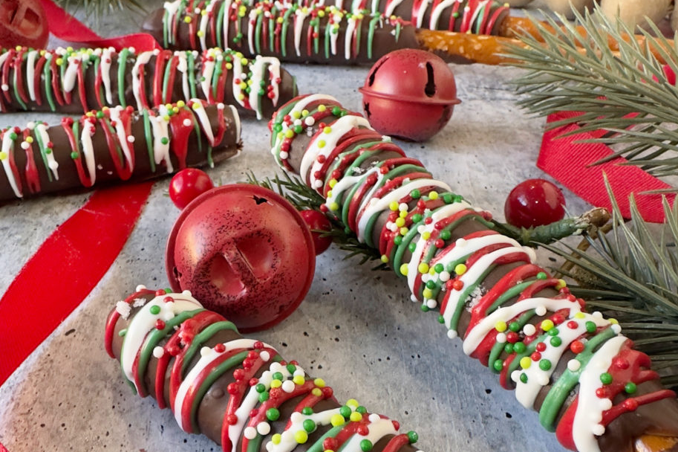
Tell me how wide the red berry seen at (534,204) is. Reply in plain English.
Maybe 0.5 inches.
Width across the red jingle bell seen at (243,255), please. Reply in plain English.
1.2 inches or so.
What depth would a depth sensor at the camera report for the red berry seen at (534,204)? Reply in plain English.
Somewhere near 10.3 inches.
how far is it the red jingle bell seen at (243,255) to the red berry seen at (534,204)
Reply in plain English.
About 3.0 inches.
